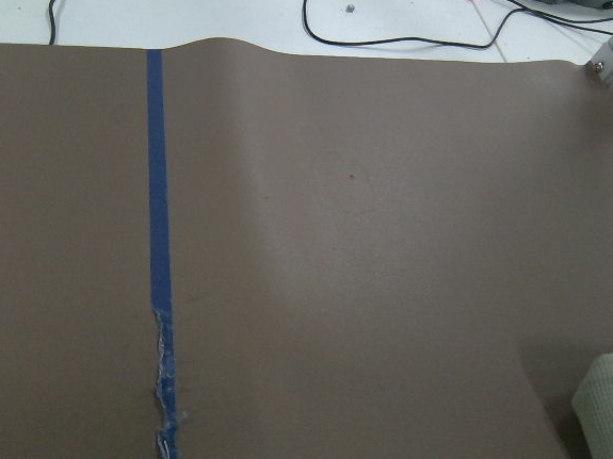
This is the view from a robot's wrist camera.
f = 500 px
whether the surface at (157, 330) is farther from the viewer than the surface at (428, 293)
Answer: No.
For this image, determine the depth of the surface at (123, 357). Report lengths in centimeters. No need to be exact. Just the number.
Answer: 23
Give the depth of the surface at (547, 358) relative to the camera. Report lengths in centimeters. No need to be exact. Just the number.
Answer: 28
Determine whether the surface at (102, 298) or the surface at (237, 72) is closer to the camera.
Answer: surface at (102, 298)
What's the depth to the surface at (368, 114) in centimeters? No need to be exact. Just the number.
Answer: 36
